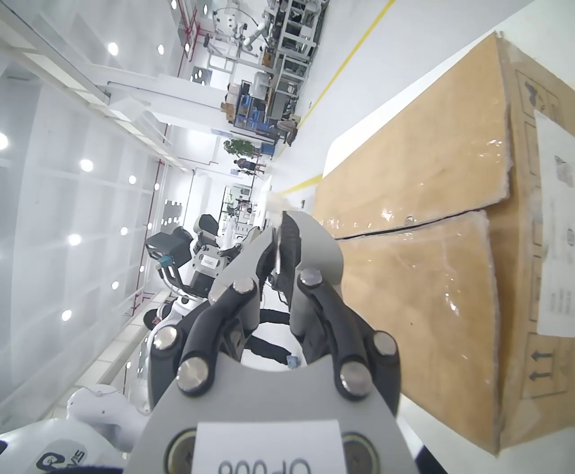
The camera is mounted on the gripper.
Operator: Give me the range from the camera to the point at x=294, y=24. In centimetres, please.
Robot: It's about 376.4 cm away.
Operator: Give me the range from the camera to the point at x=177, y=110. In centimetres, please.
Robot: It's about 588.6 cm away.
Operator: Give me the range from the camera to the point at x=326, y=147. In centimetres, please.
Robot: It's about 245.5 cm away.
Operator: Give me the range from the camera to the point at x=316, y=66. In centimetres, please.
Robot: It's about 358.3 cm away.
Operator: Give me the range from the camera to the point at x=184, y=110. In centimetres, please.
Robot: It's about 591.2 cm away.
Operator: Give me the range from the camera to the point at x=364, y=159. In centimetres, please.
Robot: It's about 25.2 cm away.
